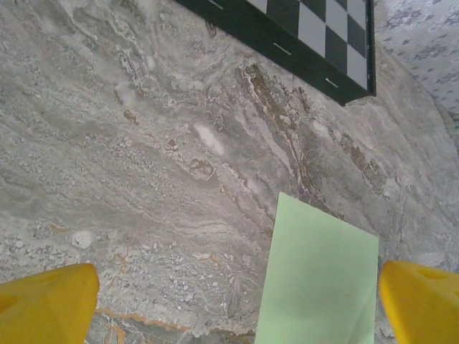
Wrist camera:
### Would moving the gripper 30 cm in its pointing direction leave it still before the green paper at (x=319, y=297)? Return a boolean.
false

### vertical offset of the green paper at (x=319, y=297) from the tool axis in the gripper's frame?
16.5 cm down

